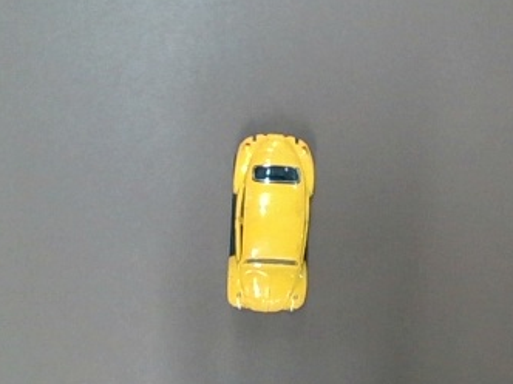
### Where in the image can you see the car? (Use "skip" if it's out of view.)
(269, 222)

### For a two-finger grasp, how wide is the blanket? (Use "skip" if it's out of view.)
skip

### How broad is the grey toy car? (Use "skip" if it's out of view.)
skip

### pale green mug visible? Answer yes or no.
No.

